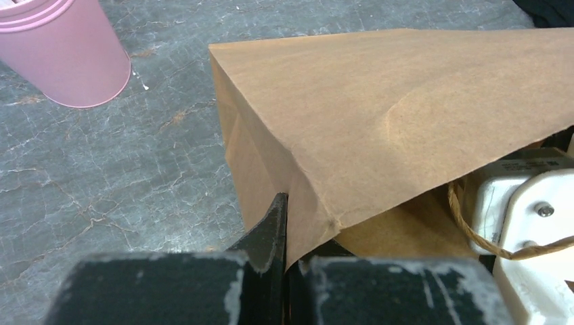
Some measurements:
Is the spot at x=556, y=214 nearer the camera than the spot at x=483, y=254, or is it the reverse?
In the comparison between the spot at x=556, y=214 and the spot at x=483, y=254, the closer to the camera is the spot at x=556, y=214.
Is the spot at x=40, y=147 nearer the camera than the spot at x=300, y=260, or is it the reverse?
In the comparison between the spot at x=40, y=147 and the spot at x=300, y=260, the closer to the camera is the spot at x=300, y=260.
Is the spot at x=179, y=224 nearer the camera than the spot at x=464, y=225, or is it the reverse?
In the comparison between the spot at x=179, y=224 and the spot at x=464, y=225, the closer to the camera is the spot at x=464, y=225.
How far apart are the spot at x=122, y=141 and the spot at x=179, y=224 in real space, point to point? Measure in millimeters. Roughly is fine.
The real-world distance between the spot at x=122, y=141 and the spot at x=179, y=224 is approximately 121 mm.
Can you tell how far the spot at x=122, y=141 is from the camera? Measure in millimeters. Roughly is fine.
From the viewpoint of this photo, the spot at x=122, y=141 is 348 mm away.
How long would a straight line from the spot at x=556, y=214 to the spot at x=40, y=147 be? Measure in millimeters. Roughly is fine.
The segment joining the spot at x=556, y=214 and the spot at x=40, y=147 has a length of 444 mm.
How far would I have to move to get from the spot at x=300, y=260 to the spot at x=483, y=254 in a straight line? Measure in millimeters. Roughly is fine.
distance from the spot at x=300, y=260 to the spot at x=483, y=254 is roughly 102 mm
